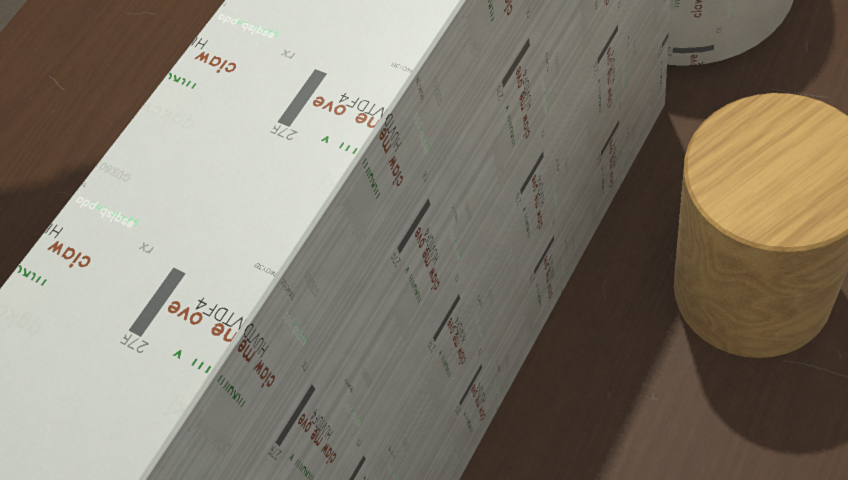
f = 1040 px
**What is the distance between the camera and the spot at (653, 254)? Give it in cm. Round it.**
Roughly 39 cm.

**Tell me by how much the spot at (775, 73) is farther from the camera than the cylinder at (763, 224). Give it in cm. Round it.**
My estimate is 12 cm.

**At what distance from the camera does the spot at (757, 473) appear? Give it in cm. Round it.**
It's roughly 34 cm from the lens.

**Can you tell how far the spot at (70, 111) is from the camera? Give it in cm. Round it.**
Depth: 47 cm.

**which is nearer, the spot at (809, 152) or the spot at (845, 104)**
The nearer one is the spot at (809, 152).

**Distance of the spot at (553, 326) from the lens? Give it in cm. Round it.**
Estimated at 38 cm.

**Any idea how far the spot at (70, 111) is from the spot at (775, 73)? Give it in cm. Round it.**
About 30 cm apart.

